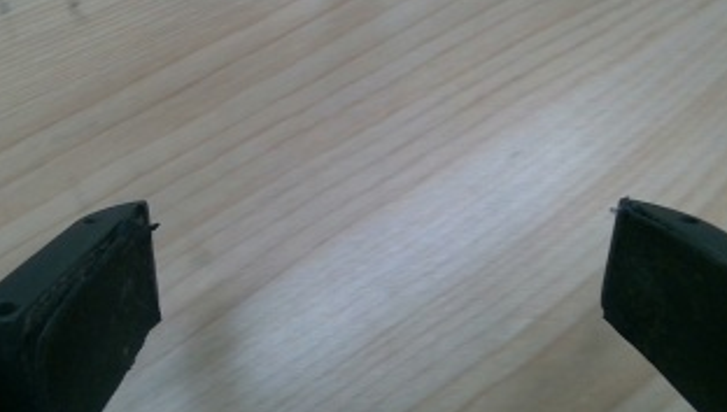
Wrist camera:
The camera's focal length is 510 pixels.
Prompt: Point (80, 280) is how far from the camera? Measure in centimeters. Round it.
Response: 7 cm

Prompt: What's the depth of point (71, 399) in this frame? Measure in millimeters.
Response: 65 mm

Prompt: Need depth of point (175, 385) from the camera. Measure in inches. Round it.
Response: 4 in

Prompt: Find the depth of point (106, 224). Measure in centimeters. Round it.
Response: 8 cm

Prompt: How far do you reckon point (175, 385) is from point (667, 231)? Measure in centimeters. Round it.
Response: 10 cm

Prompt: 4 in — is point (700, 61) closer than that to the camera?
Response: No

